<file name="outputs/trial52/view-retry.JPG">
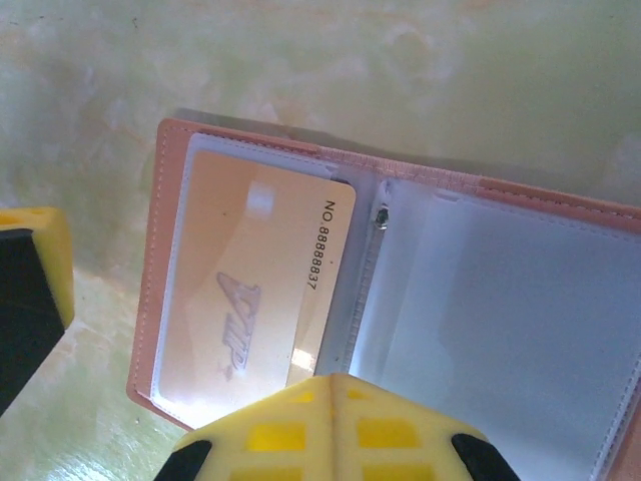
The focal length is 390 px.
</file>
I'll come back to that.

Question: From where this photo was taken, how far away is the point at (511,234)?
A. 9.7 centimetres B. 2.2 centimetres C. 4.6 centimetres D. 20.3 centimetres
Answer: A

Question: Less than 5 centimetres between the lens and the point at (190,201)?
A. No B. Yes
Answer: A

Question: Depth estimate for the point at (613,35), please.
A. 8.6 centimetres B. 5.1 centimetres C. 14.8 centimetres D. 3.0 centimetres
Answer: A

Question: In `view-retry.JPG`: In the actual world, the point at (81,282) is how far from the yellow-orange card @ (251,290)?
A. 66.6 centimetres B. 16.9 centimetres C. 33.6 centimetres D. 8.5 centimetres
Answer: D

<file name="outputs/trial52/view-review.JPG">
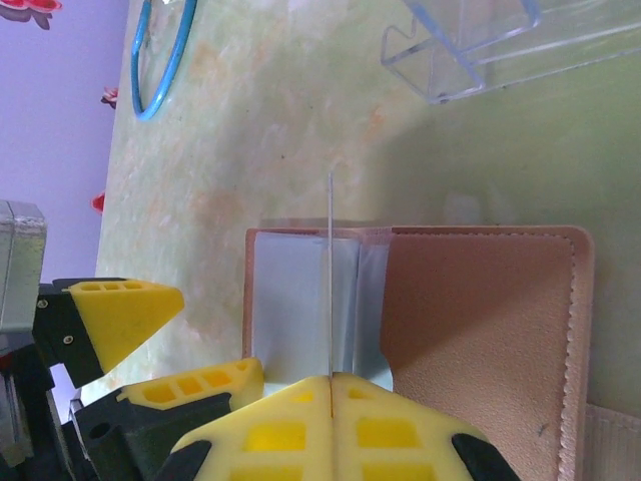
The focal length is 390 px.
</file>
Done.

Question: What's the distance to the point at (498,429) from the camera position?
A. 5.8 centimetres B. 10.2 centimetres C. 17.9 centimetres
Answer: B

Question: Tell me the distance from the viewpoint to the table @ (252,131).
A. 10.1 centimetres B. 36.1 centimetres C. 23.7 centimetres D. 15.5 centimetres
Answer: C

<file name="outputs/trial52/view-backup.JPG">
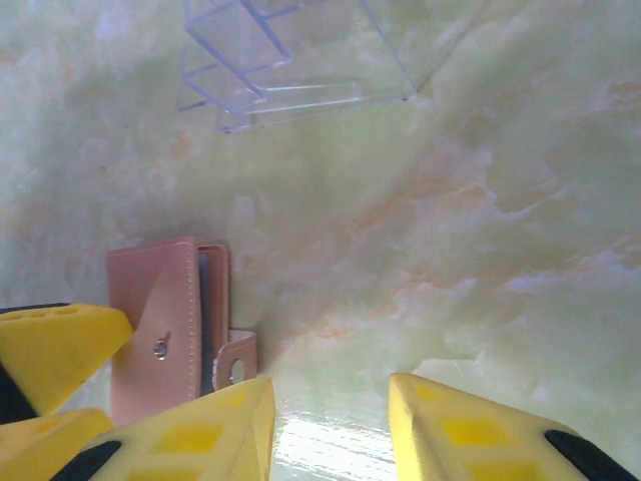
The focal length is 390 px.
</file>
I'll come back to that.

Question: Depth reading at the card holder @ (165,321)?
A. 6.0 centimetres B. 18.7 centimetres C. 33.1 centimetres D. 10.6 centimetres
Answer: B

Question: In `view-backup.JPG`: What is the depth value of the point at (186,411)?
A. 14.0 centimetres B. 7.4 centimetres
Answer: B

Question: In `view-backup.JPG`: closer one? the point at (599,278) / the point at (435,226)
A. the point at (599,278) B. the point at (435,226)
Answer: A

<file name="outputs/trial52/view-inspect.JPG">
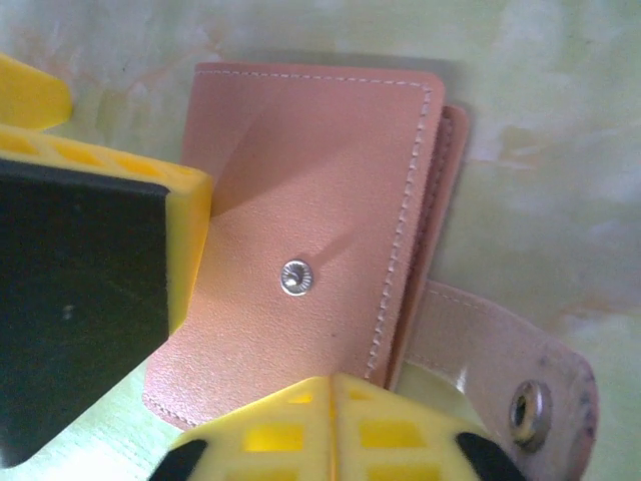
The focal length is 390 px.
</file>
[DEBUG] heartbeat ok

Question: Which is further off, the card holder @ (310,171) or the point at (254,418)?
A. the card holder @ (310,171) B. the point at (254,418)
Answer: A

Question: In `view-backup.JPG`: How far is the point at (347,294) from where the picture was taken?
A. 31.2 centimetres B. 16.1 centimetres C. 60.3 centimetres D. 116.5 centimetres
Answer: B

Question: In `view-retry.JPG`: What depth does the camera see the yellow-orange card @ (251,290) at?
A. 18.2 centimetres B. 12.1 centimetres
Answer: B

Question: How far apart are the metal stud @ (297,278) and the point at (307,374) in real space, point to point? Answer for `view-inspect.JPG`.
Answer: 2.4 centimetres

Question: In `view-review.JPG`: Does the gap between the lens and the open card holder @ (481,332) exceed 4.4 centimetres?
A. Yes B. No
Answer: A

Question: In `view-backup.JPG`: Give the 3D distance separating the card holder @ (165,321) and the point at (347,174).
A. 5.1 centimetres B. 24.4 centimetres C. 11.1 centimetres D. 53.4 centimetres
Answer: C

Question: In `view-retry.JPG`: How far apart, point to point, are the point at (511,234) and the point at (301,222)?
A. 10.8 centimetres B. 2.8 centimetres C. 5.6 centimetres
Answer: C

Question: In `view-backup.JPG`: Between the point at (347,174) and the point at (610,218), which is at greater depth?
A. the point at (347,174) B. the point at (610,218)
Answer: A

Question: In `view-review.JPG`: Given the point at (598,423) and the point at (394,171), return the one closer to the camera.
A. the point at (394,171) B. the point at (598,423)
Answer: B

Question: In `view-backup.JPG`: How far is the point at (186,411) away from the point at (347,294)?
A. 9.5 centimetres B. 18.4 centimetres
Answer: A

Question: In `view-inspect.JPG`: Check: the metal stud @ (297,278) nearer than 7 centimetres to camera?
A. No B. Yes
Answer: A

